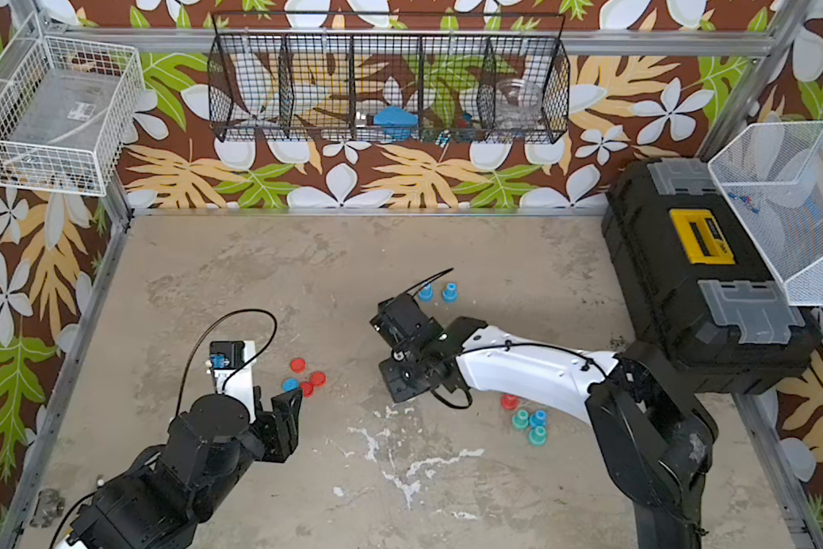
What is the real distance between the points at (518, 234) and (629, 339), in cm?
30.1
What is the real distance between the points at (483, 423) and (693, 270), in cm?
40.4
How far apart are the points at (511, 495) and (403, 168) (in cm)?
64.3
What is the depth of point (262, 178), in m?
1.21
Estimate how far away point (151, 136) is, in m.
1.12
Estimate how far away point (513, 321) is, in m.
1.07
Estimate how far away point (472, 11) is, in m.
0.93
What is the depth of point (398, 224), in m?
1.22
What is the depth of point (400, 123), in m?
0.96
